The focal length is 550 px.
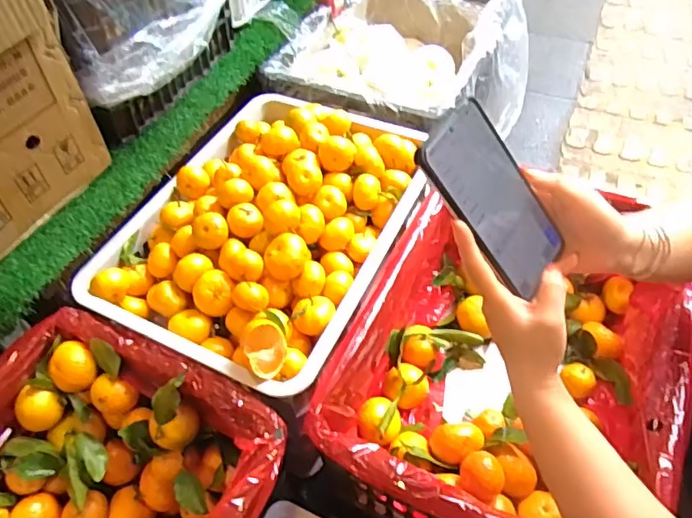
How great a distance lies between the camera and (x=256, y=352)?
596mm

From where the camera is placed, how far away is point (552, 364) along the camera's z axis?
1.341ft

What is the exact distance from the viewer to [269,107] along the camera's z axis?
967 millimetres

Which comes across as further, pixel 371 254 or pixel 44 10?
pixel 371 254

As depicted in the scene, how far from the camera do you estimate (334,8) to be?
3.517ft

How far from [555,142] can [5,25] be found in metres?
1.031

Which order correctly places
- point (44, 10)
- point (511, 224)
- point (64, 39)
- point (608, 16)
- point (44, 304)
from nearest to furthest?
point (511, 224) < point (44, 10) < point (64, 39) < point (44, 304) < point (608, 16)

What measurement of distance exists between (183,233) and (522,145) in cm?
79.7

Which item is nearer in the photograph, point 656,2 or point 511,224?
point 511,224

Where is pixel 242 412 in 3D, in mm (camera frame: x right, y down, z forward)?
(-109, 162, 582)

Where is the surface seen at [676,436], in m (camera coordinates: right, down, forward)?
(0.312, 0.168, 0.523)

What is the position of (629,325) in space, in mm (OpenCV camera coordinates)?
(359, 84, 700)

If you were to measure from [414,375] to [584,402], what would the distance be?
0.220m

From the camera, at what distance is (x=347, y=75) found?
37.60 inches

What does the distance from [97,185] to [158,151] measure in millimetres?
104

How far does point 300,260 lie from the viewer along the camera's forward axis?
66.2 centimetres

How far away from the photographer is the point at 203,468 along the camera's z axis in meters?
0.654

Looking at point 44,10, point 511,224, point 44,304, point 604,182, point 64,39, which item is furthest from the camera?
point 604,182

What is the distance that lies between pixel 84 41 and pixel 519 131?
907mm

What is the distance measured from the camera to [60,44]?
600 millimetres

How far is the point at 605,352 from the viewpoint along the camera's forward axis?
2.367 ft

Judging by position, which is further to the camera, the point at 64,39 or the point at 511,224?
the point at 64,39

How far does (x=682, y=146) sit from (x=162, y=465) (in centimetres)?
118.1
